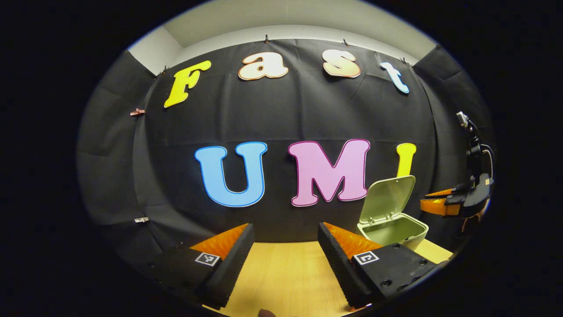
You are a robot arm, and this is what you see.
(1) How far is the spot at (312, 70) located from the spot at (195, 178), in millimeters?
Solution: 805mm.
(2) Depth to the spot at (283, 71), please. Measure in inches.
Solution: 21.4in.
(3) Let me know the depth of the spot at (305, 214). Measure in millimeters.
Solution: 585mm.
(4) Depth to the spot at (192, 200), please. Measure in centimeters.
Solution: 56.6cm.
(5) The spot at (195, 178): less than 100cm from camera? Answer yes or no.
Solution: Yes.
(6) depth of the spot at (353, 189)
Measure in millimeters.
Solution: 563mm.
